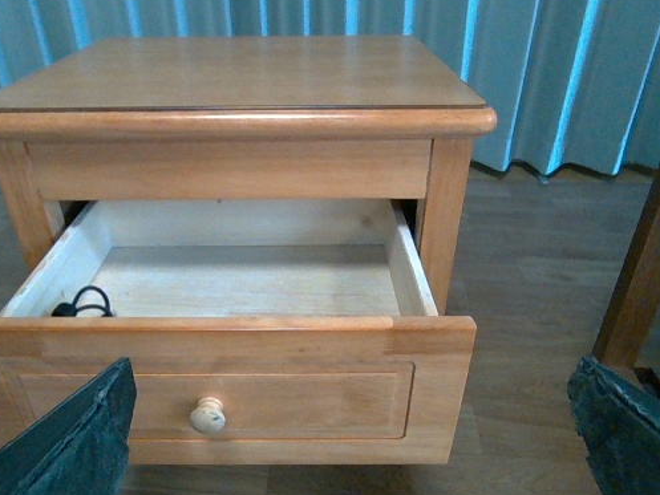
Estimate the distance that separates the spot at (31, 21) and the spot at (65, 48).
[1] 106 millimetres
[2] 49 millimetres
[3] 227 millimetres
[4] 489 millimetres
1
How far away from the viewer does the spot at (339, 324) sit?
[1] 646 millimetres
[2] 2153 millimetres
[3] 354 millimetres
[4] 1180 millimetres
3
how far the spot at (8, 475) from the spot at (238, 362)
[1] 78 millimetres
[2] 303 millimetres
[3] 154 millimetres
2
